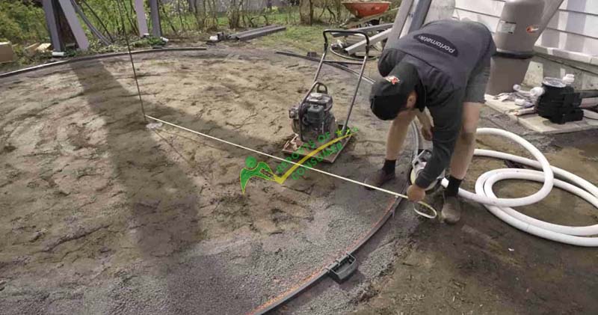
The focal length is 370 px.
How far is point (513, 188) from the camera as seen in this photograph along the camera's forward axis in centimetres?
281

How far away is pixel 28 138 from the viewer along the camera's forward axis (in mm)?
3490

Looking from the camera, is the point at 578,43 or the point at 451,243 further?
the point at 578,43

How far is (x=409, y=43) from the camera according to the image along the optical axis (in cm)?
198

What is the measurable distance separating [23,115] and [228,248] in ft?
10.5

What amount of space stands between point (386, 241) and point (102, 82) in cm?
438

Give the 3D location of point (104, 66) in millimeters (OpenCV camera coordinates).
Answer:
(-2969, -1391, 5578)

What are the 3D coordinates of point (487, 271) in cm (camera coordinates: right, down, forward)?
(108, 65, 209)

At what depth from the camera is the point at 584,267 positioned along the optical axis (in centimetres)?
210

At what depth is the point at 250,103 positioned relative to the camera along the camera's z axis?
4.30 meters

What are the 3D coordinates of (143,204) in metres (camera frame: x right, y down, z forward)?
(-1.11, 0.34, 2.62)

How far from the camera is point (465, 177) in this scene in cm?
292

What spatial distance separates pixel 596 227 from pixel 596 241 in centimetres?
8

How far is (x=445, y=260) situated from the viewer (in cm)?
215

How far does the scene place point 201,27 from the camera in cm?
798

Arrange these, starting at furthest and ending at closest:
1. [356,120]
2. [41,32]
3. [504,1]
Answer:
[41,32] > [504,1] > [356,120]

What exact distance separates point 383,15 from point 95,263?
7.26 metres

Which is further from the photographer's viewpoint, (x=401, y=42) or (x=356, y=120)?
(x=356, y=120)

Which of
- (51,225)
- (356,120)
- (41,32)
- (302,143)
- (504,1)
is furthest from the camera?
(41,32)

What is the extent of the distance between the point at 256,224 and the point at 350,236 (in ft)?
2.08

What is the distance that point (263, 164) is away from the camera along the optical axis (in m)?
3.08

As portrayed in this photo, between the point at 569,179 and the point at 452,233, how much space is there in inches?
46.7

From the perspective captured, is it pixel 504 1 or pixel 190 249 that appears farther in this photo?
pixel 504 1
